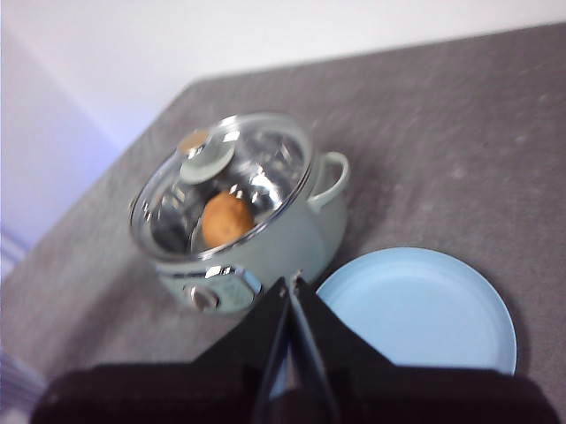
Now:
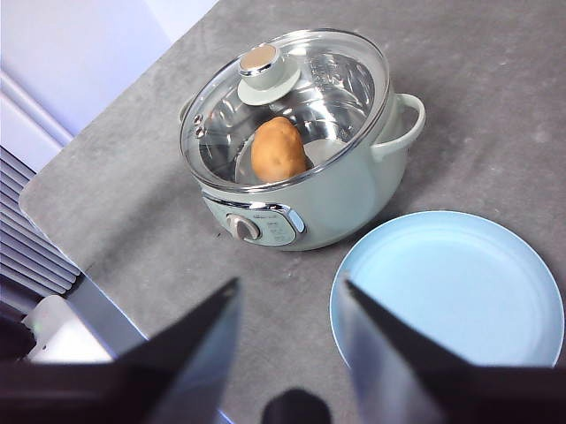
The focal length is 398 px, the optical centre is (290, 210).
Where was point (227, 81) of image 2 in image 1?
[173, 169]
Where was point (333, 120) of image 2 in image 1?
[276, 188]
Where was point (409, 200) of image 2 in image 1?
[358, 247]
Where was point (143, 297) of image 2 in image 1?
hidden
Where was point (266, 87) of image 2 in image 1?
[205, 165]
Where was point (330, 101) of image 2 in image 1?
[270, 172]
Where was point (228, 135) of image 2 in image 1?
[183, 218]
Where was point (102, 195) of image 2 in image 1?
[59, 302]
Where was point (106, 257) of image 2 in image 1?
[67, 361]
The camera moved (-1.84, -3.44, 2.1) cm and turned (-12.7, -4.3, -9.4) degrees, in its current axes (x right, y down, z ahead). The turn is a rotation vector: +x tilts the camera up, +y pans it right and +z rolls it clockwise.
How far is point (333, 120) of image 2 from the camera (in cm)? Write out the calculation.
In image 1: (276, 188)
Lens distortion: small
With the camera's turn undone = (276, 188) rotated by (12.7, 4.3, 9.4) degrees = (317, 98)
Shift in y = 98 - 120 = -22 px
Pixels from centre = 98 - 210 = -112 px
Depth = (focal length × move down - pixels from centre × move ahead) / shift = (398 × (-3.44) - (-112) × 2.1) / (-22) = (-1369.12 - (-235.2)) / (-22) = -1133.92 / (-22) = 51.5 cm
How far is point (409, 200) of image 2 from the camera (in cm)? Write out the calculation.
In image 1: (358, 247)
Lens distortion: small
With the camera's turn undone = (358, 247) rotated by (12.7, 4.3, 9.4) degrees = (389, 172)
Shift in y = 172 - 200 = -28 px
Pixels from centre = 172 - 210 = -38 px
Depth = (focal length × move down - pixels from centre × move ahead) / shift = (398 × (-3.44) - (-38) × 2.1) / (-28) = (-1369.12 - (-79.8)) / (-28) = -1289.32 / (-28) = 46.0 cm
